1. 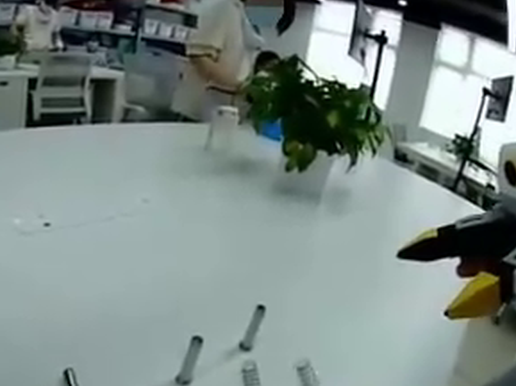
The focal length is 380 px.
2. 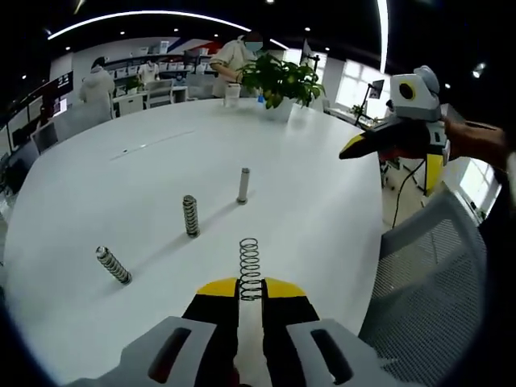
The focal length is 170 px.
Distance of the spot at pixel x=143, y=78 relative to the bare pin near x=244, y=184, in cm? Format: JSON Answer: {"answer_cm": 452}
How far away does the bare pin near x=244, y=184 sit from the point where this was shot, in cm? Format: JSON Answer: {"answer_cm": 24}
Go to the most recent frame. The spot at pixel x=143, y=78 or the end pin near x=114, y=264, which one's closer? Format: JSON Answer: {"answer": "end pin near x=114, y=264"}
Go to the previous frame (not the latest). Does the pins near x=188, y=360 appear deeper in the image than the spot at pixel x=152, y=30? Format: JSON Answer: {"answer": false}
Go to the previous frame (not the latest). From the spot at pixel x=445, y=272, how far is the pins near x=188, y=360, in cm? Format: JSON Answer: {"answer_cm": 69}
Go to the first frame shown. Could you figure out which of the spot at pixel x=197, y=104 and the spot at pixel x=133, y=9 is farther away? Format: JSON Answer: {"answer": "spot at pixel x=133, y=9"}
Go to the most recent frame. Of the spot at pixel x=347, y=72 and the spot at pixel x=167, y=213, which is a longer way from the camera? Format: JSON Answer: {"answer": "spot at pixel x=347, y=72"}
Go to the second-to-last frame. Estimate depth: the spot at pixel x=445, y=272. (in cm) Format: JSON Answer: {"answer_cm": 79}
